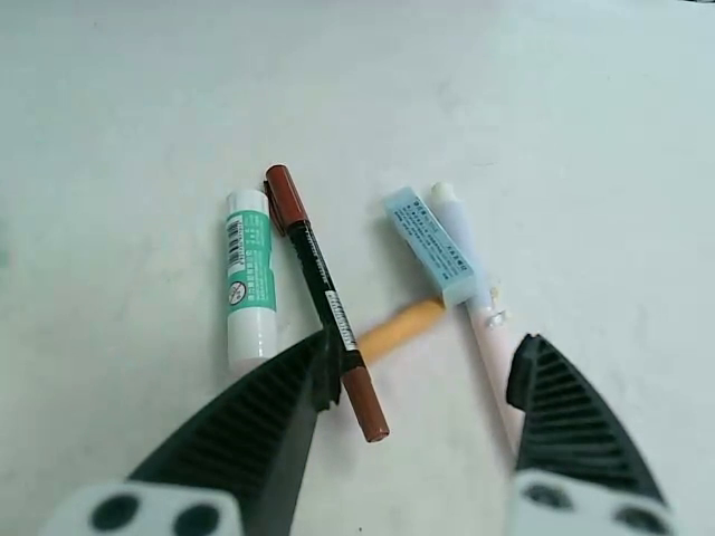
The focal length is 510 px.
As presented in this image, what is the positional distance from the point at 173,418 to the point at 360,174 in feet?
0.437

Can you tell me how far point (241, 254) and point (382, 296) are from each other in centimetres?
6.0

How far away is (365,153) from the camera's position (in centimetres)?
24.8

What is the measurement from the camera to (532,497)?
0.075 metres

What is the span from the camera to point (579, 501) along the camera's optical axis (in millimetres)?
75

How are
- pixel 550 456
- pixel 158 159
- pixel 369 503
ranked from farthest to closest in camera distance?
pixel 158 159 > pixel 369 503 > pixel 550 456

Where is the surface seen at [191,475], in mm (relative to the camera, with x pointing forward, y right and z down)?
(82, -26, 34)

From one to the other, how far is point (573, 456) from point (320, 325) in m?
0.130

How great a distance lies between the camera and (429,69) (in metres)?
0.274

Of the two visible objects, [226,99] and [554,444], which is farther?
[226,99]

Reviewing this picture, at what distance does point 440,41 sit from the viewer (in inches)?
11.19

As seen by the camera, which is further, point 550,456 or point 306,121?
point 306,121

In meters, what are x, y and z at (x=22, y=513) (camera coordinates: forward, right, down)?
(0.179, -0.117, 0.089)

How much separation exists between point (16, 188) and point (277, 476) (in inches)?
8.81

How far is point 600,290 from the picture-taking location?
0.694ft

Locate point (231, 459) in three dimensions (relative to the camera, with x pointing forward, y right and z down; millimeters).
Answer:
(87, -21, 34)

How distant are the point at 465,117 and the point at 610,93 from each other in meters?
0.078

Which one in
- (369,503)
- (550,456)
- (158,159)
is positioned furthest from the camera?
(158,159)

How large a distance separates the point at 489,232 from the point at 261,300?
4.13 inches

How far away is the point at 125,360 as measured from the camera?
20.5cm

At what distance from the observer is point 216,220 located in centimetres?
23.3

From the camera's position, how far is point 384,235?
0.744 feet

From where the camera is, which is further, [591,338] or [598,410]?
[591,338]
